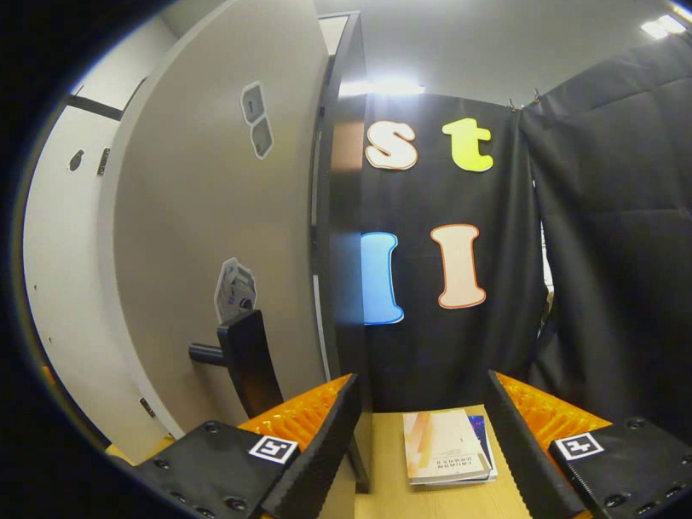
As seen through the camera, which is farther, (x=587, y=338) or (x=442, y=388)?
(x=442, y=388)

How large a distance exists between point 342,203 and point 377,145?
0.583 m

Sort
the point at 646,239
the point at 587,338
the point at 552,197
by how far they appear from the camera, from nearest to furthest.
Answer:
the point at 646,239 → the point at 587,338 → the point at 552,197

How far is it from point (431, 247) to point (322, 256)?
60.6cm

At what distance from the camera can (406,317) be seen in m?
0.815

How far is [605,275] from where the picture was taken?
0.461 m

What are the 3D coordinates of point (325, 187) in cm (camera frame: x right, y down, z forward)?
(-2.5, -9.1, 29.5)

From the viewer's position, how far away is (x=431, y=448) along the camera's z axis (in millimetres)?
460

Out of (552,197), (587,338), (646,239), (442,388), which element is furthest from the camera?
(442,388)

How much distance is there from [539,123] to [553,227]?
0.468 m

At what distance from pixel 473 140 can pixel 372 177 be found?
438 mm

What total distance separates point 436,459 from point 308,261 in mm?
551

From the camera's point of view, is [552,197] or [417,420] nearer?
[417,420]

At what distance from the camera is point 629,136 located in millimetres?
303

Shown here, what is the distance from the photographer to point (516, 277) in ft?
2.630

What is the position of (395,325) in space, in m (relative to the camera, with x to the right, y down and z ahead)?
(0.150, 0.234, 0.813)

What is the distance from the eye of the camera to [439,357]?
0.810 meters

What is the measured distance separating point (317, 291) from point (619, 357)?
0.753 metres

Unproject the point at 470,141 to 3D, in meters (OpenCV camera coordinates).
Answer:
(0.440, -0.517, 0.850)

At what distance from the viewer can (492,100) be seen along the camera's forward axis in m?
0.901

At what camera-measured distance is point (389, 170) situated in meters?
0.842

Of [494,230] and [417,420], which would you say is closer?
[417,420]

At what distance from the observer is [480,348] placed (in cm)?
81.9
